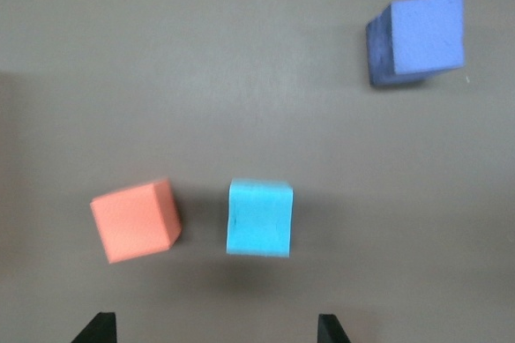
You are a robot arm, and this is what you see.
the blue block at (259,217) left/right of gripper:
right
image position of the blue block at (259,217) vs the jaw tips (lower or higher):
higher
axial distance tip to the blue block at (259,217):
146 millimetres
